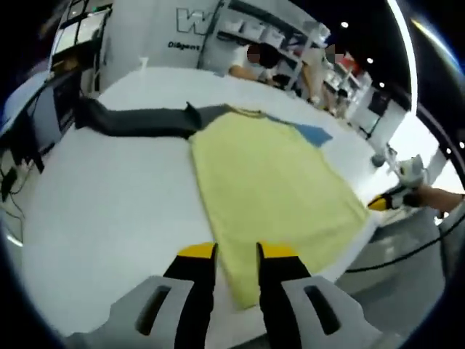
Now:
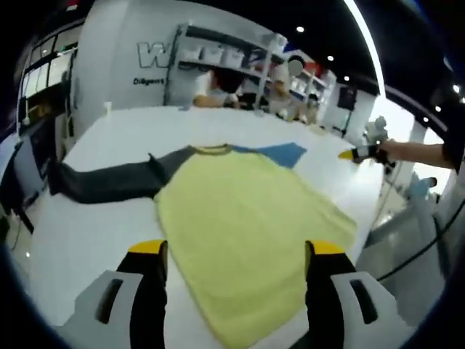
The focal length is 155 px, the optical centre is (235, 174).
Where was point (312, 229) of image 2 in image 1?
[332, 204]
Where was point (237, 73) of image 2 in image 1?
[276, 52]
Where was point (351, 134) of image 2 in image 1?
[375, 141]
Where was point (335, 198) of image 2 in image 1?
[353, 186]
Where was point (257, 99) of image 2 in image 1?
[290, 82]
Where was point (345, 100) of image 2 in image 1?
[376, 105]
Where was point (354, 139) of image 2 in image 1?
[377, 146]
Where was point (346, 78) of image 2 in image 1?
[382, 85]
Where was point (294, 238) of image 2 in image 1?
[316, 207]
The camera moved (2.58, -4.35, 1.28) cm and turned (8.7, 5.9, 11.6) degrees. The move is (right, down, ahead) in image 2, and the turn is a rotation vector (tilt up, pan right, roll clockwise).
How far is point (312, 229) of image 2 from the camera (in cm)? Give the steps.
In image 1: (332, 204)
Lens distortion: too large to triangulate
Depth ≈ 25.7 cm
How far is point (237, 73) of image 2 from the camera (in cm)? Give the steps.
In image 1: (276, 52)
Lens distortion: too large to triangulate
Depth ≈ 110.1 cm
